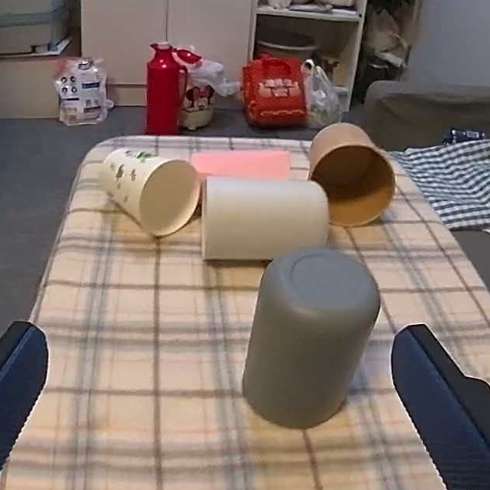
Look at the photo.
Q1. If the photo were mistakenly rotated 180 degrees and then flipped top-to-bottom, which side of centre would the leaf cup at (151, 191) be on, left or right?
A1. right

Q2. Does `assert z(the leaf cup at (151, 191)) >= z(the grey cup at (309, 336))` pass, with z the distance along the camera's optical axis?
A2. yes

Q3. Reading the image from right to left, which do you come to first, the leaf cup at (151, 191) or the white cup at (263, 218)?
A3. the white cup

Q4. If a vertical line swept across the image from right to left, which would it hit last: the white cup at (263, 218) or the brown cup at (351, 172)?
A4. the white cup

Q5. A laser rangefinder at the camera fires one pulse that strikes both the white cup at (263, 218) and the grey cup at (309, 336). Does the reflection off the white cup at (263, 218) come back later?
A5. yes

